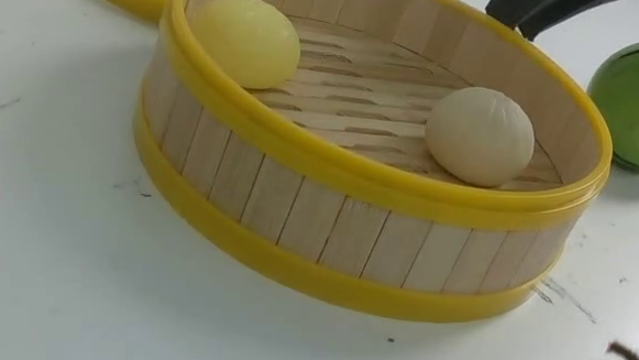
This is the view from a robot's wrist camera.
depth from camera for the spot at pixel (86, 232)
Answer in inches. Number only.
15.7
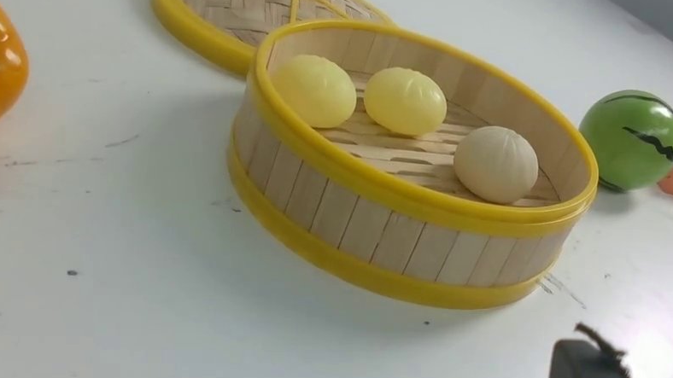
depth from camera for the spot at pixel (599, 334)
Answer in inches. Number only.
17.5
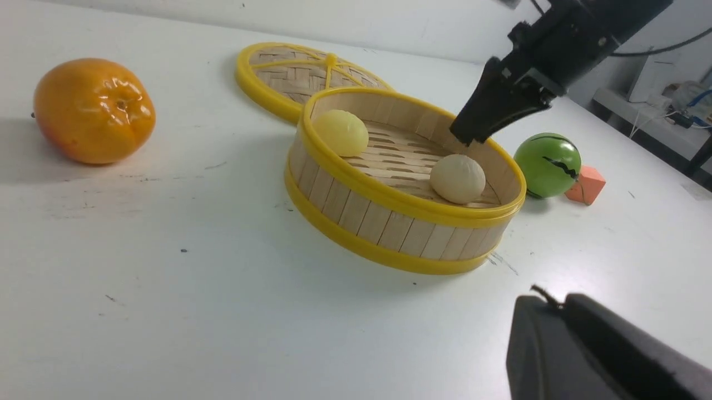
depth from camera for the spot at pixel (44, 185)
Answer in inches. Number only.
14.4
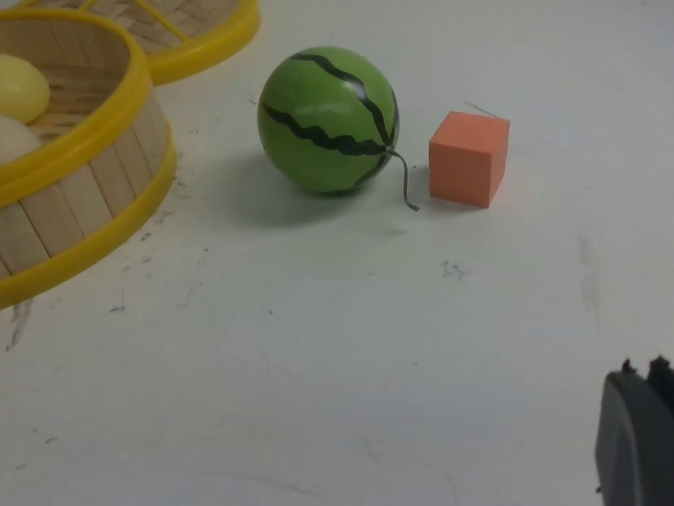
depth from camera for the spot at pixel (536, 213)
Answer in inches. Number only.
13.8
